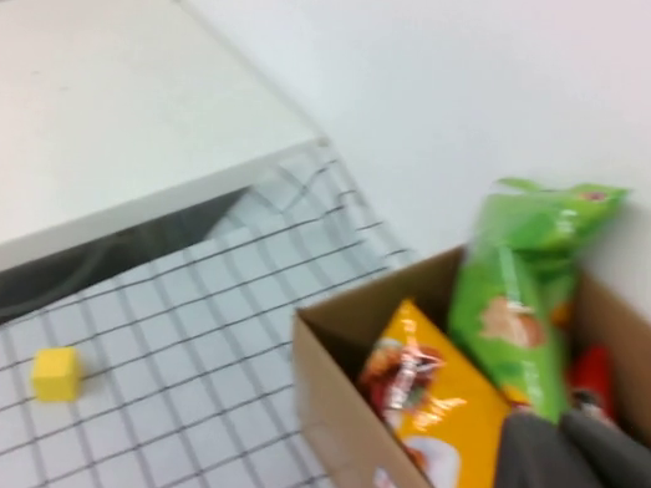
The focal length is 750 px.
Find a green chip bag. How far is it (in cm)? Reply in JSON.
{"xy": [517, 279], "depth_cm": 49.9}
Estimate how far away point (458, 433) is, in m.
0.46
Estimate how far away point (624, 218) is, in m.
0.52
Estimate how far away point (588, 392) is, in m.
0.53
